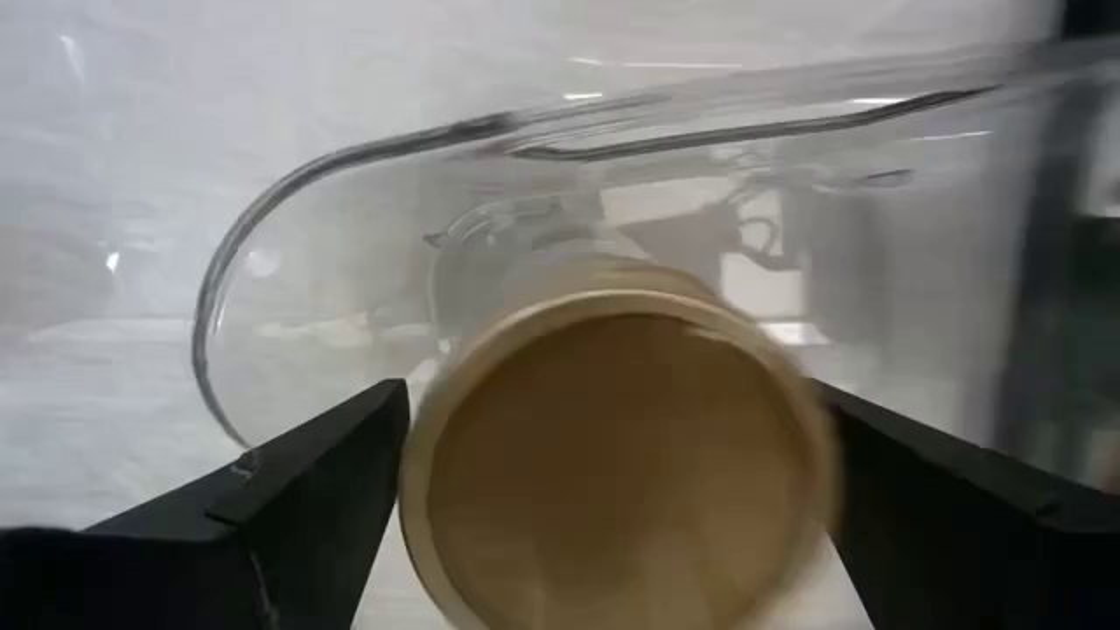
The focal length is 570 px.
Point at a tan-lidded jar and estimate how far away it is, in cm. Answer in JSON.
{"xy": [620, 466], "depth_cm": 9.5}
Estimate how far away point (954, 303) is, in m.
0.196
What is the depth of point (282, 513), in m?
0.065
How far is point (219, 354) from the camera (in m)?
0.197
